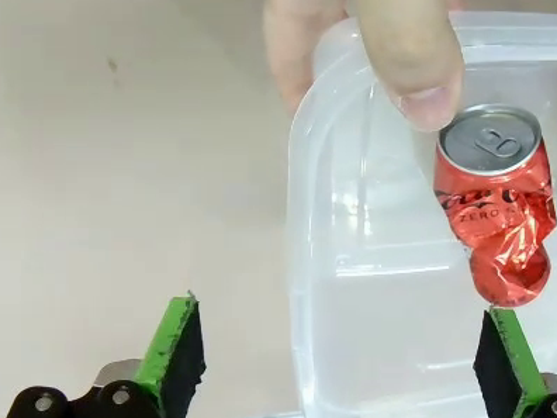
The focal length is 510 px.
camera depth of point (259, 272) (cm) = 44.1
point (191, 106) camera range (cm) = 35.0
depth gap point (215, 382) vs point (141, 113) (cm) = 17.6
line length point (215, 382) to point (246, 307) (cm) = 11.9
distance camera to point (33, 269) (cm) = 42.0
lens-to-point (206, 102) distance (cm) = 34.9
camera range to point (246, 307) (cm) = 46.4
